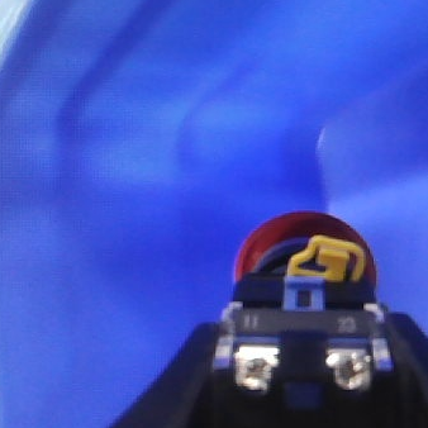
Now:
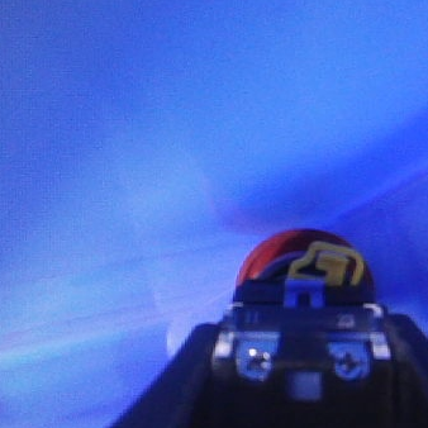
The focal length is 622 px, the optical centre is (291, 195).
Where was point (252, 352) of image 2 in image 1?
moved
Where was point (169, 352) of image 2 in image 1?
[326, 142]
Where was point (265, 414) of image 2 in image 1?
on the gripper
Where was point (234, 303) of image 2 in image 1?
on the gripper
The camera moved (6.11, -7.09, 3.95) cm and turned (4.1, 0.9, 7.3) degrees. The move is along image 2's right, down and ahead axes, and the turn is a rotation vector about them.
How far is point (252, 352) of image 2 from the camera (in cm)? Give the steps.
Same point in image 1: it moved, so can't triangulate
Estimated depth ≈ 9.7 cm
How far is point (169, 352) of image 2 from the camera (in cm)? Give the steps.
Same point in image 1: (326, 142)
Lens distortion: small
Without the rotation = (326, 142) rotated by (-4.1, -0.9, -7.3) degrees = (312, 183)
Parallax in y = 183 - 352 = -169 px
Pixels from centre = 183 - 195 = -12 px
Depth = (focal length × move down - pixels from centre × move ahead) / parallax = (622 × (-7.09) - (-12) × 3.95) / (-169) = (-4409.98 - (-47.4)) / (-169) = -4362.58 / (-169) = 25.8 cm
